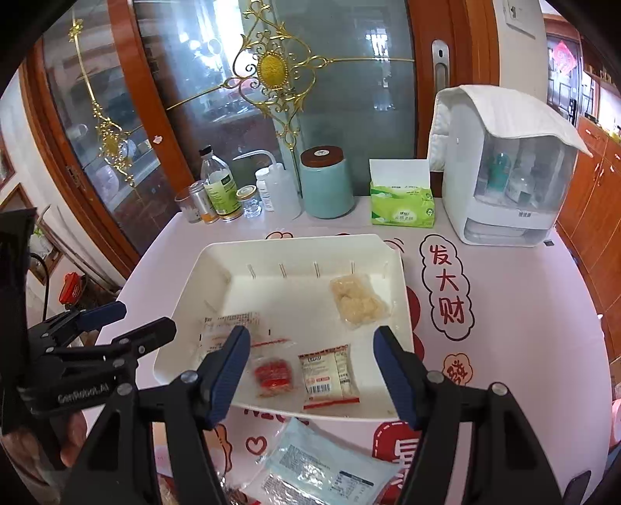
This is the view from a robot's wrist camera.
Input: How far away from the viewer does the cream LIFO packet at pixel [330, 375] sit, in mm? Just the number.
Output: 289
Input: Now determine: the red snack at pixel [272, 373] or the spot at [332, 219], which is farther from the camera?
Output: spot at [332, 219]
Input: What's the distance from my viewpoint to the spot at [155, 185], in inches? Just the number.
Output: 27.0
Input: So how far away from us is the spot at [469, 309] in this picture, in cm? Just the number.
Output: 31.4
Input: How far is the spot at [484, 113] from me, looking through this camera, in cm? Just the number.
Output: 20.2
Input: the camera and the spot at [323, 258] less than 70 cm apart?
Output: Yep
